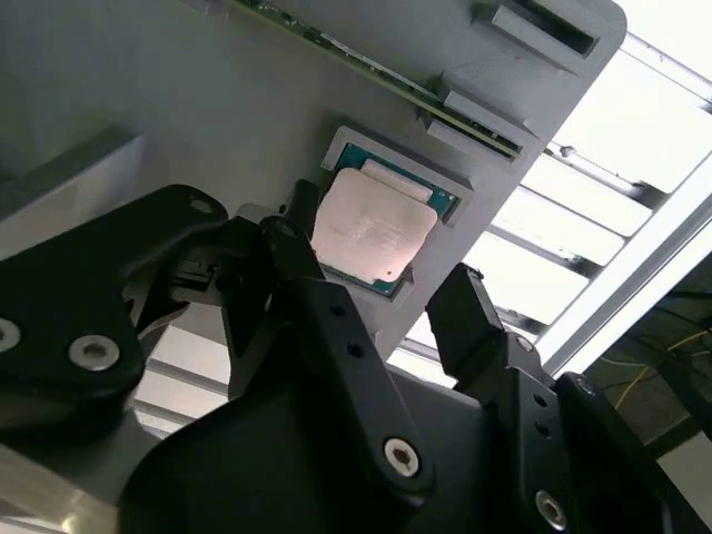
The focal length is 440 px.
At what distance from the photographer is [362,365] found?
0.08 m

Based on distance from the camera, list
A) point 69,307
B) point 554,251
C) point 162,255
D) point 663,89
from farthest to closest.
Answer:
point 554,251
point 663,89
point 162,255
point 69,307

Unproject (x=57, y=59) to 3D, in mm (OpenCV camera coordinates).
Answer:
(-109, -76, 160)

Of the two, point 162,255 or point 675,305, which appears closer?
point 162,255

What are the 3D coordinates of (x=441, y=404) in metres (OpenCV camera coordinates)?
(0.017, 0.027, 0.085)

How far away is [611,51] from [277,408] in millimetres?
157

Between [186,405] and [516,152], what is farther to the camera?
[186,405]

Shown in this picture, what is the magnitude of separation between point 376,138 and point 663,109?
0.362 feet

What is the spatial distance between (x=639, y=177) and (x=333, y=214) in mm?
128

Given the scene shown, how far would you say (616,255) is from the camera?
20.0 centimetres

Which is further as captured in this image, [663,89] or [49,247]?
[663,89]

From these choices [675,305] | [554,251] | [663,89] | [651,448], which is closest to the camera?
[663,89]

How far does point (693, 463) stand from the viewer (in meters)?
1.43

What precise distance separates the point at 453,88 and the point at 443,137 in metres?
0.02

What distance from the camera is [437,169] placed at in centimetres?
16.7

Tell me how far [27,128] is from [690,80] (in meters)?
0.26

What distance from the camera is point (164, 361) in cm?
24.8

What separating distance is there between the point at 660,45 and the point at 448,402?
154mm

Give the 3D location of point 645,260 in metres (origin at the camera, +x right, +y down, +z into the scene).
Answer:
(0.134, -0.002, 0.201)

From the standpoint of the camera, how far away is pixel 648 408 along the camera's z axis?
1.44 metres

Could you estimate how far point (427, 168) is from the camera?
0.16m

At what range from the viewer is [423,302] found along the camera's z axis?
0.21 m

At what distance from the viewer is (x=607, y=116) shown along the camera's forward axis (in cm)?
16.8
